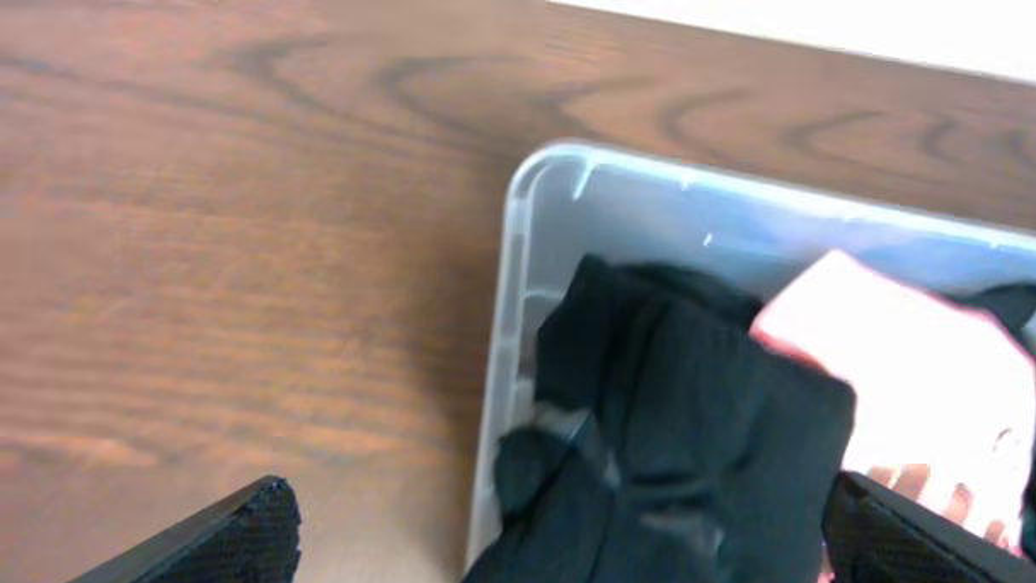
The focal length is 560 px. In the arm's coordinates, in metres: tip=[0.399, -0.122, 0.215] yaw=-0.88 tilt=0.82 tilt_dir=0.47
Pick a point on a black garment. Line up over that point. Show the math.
Black garment: pixel (554, 548)
Going straight down, the gripper lands at: (452, 504)
Gap right in the image ≈ 0.022 m
Gap up in the image ≈ -0.013 m
Image right, in the arm's axes = (cos(yaw), sin(yaw)) = (cos(-0.88), sin(-0.88)) = (0.637, -0.771)
Image up, in the arm's axes = (-sin(yaw), cos(yaw)) = (0.771, 0.637)
Move = gap right × image right + gap up × image up = 0.022 × (0.637, -0.771) + (-0.013) × (0.771, 0.637) = (0.004, -0.025) m
New position = tip + move = (0.399, -0.122) + (0.004, -0.025) = (0.403, -0.147) m
Distance to move = √(0.004² + (-0.025)²) = 0.025 m
Lined up before the move (within 0.02 m)? 0.025 ≥ 0.02, so no
